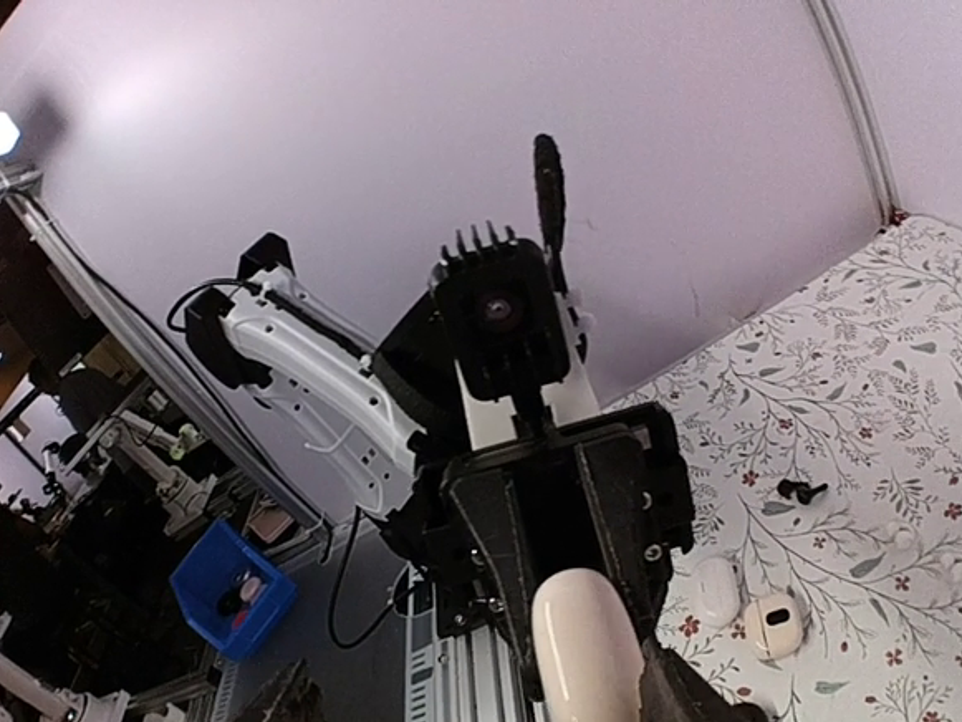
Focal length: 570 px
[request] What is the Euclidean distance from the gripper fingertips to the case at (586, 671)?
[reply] 2.9 centimetres
